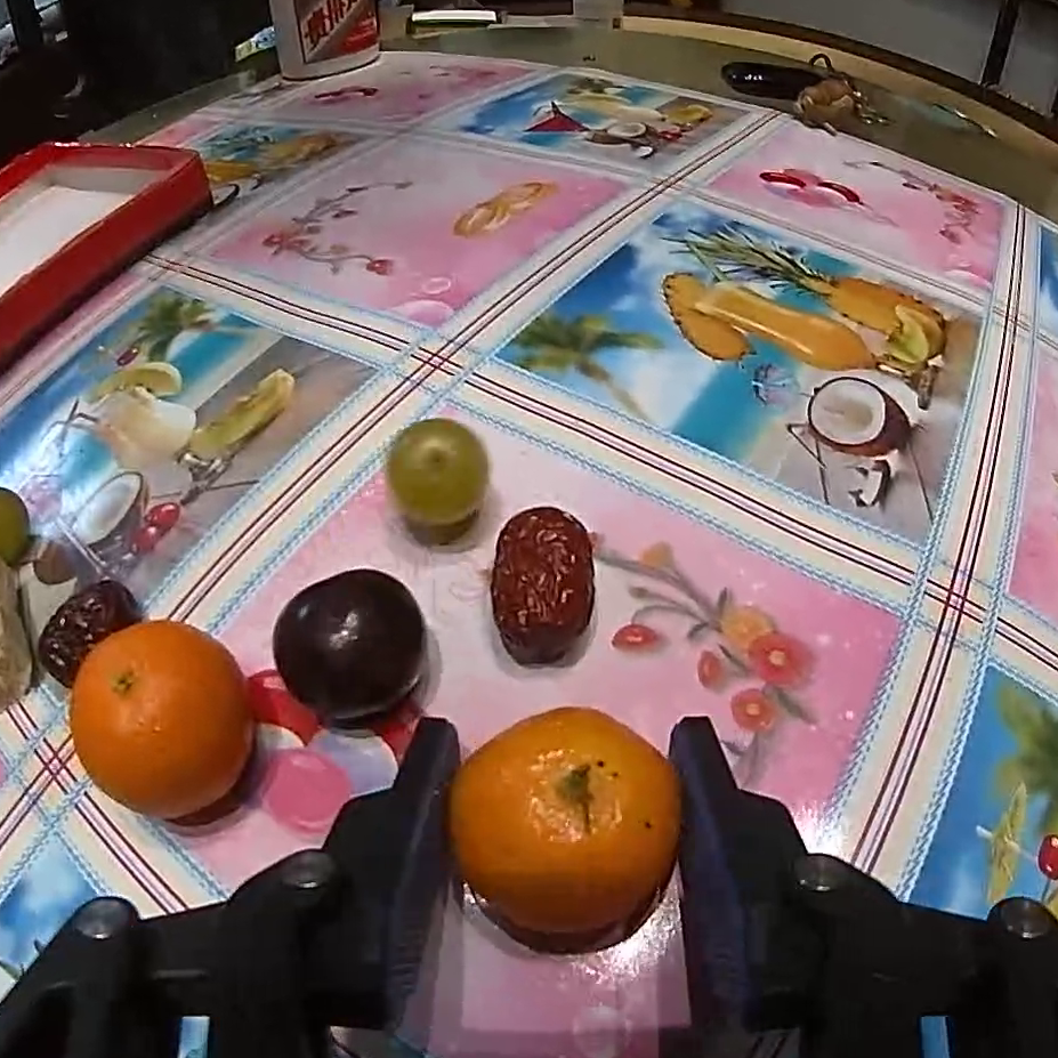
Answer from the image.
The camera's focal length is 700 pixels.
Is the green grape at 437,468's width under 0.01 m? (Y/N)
N

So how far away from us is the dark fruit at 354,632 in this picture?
Approximately 0.118 m

